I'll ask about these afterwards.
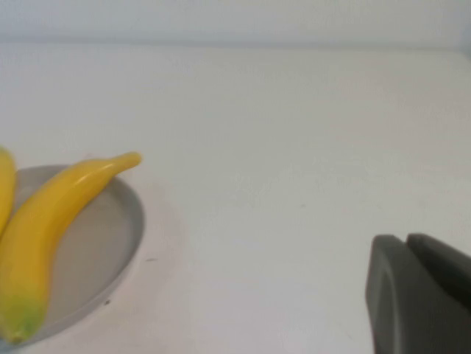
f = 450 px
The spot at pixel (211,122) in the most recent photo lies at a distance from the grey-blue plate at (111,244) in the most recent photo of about 20.6 centimetres.
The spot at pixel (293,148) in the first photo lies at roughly 47.3 centimetres from the camera.
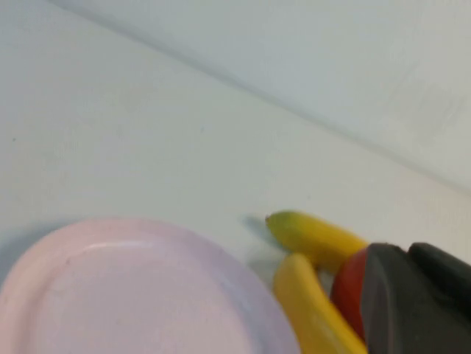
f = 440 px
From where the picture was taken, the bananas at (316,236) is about 41.1 centimetres away.
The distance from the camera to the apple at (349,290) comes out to 34.4 centimetres.
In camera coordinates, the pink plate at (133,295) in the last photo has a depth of 29.3 centimetres.
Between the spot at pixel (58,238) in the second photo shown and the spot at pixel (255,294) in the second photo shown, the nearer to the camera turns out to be the spot at pixel (58,238) in the second photo shown.
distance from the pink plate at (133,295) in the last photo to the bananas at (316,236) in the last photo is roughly 18.7 centimetres
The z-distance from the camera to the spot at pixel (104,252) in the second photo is 30.8 centimetres.
